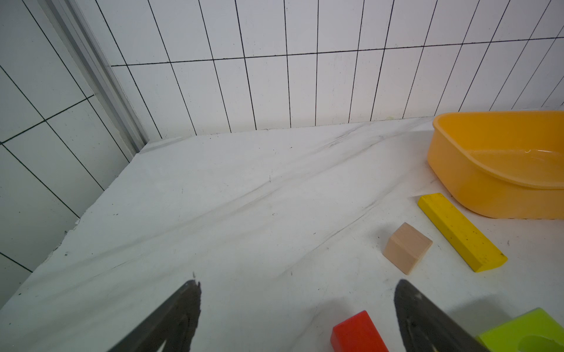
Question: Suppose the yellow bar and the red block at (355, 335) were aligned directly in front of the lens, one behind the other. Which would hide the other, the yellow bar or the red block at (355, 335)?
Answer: the red block

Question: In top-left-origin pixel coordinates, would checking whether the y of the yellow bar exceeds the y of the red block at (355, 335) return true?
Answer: no

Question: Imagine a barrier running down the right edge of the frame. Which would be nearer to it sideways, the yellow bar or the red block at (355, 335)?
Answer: the yellow bar

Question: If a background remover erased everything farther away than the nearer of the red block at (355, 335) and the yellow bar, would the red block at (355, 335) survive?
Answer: yes

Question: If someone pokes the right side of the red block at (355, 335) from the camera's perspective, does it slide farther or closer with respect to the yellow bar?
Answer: farther

